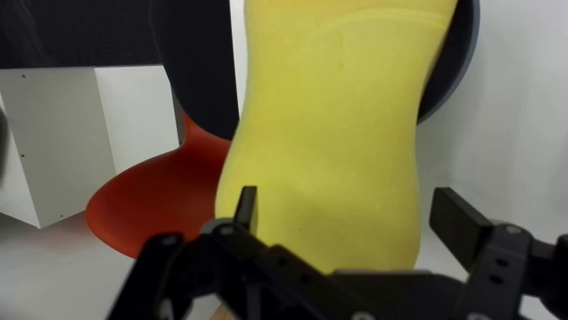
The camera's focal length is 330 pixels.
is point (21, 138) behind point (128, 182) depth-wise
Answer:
Yes
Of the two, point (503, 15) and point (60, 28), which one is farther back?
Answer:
point (60, 28)
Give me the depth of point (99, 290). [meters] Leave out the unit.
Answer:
0.868
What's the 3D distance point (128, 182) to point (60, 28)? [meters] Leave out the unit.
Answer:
1.500
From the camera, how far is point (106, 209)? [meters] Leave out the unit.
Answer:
0.619
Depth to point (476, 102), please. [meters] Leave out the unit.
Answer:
0.280
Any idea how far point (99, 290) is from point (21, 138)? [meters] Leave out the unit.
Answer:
0.454
